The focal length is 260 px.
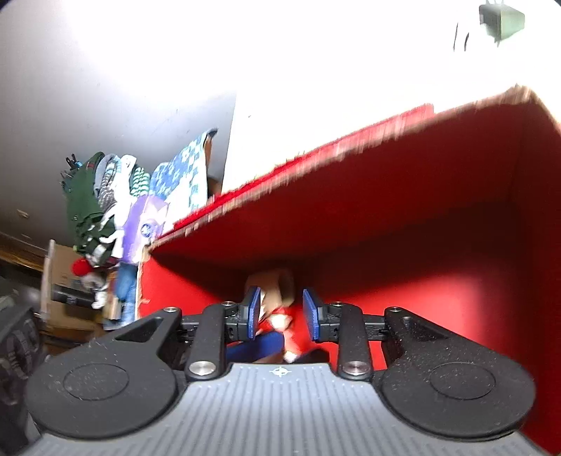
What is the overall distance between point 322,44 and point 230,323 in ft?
1.512

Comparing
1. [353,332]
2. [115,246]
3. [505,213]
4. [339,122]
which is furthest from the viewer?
[115,246]

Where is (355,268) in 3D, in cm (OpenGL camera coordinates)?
(6.6, -3.6, -22.4)

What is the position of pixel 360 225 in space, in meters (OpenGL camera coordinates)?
(0.061, 0.002, -0.194)

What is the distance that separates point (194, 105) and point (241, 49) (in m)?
0.194

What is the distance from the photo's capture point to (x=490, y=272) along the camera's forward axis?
14.8cm

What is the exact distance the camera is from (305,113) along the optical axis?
0.338m

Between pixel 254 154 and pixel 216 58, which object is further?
pixel 216 58

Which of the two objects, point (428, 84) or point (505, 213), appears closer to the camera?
point (505, 213)

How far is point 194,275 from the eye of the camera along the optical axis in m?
0.259

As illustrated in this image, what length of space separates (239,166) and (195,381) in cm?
36.8

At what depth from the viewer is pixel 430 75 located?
0.751ft

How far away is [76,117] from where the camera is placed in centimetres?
52.8

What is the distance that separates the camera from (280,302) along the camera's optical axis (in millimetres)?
253

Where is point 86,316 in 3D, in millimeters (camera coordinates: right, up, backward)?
(-864, -396, -874)

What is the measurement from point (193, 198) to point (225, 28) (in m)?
0.347

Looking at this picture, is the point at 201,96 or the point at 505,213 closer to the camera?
the point at 505,213

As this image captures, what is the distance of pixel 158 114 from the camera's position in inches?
22.89

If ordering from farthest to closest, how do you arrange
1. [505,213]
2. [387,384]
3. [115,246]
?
[115,246] > [505,213] > [387,384]

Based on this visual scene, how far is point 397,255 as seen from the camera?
0.203m

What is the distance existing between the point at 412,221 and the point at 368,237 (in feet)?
0.136

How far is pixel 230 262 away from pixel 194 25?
454 millimetres

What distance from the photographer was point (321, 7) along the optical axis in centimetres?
34.7
